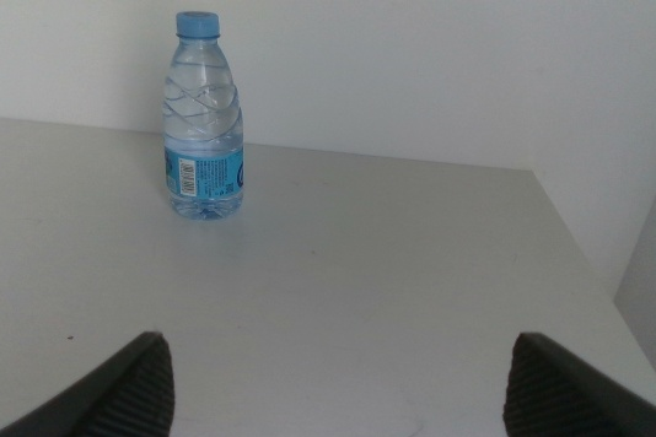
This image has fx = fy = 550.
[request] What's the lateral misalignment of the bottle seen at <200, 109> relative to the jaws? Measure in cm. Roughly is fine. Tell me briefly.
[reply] Around 10 centimetres left.
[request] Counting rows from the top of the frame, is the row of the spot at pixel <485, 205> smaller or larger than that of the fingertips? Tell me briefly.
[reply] The row number is smaller for the spot at pixel <485, 205>.
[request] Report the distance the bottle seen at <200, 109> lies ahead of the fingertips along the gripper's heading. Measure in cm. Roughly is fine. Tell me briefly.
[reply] 35 centimetres from the fingertips.
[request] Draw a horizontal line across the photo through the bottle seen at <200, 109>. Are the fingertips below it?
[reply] Yes.
